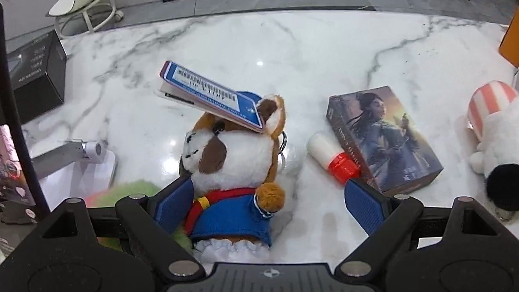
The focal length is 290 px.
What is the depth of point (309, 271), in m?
0.060
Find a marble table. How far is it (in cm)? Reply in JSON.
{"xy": [347, 55], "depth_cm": 30.5}
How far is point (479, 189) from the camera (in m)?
0.194
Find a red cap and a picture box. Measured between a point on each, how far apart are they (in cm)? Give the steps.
Red cap: pixel (345, 169), depth ≈ 19.3 cm
Picture box: pixel (383, 137), depth ≈ 20.1 cm
Offset in the image plane ≈ 3.7 cm
Depth offset = 20.1 − 19.3 = 0.8 cm
Total distance = √(offset in the image plane² + depth offset²) = √(3.7² + 0.8²) = 3.8 cm
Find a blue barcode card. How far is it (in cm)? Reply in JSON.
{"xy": [210, 94], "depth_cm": 15.2}
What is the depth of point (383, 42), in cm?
32.3
